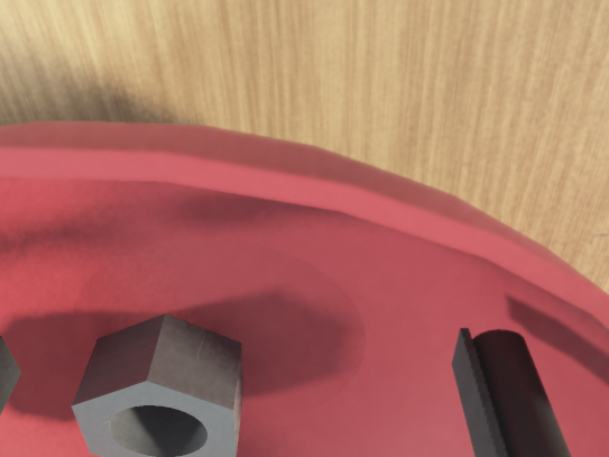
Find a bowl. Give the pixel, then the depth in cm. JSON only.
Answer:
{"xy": [292, 304], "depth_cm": 13.8}

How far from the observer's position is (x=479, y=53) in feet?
0.325

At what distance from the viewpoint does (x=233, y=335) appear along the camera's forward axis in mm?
145

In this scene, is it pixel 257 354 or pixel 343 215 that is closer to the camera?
pixel 343 215

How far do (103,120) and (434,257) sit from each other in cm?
7.2

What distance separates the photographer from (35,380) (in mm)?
154

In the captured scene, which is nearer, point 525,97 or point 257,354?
point 525,97

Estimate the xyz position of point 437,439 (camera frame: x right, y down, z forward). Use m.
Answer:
(0.038, 0.061, 0.155)

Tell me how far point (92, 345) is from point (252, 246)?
5.8 cm

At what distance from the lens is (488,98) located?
0.105 metres

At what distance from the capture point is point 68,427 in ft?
0.541

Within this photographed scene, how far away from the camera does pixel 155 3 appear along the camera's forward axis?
0.309 ft

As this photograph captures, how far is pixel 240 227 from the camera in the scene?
0.120 meters

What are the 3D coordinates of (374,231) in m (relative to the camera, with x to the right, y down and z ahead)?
(0.014, 0.001, 0.111)

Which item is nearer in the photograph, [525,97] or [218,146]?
[218,146]

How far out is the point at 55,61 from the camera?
10.1 centimetres

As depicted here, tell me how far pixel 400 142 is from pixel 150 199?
53 millimetres

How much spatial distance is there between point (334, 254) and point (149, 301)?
0.049m

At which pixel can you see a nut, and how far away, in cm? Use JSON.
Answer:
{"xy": [162, 377], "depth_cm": 12.7}
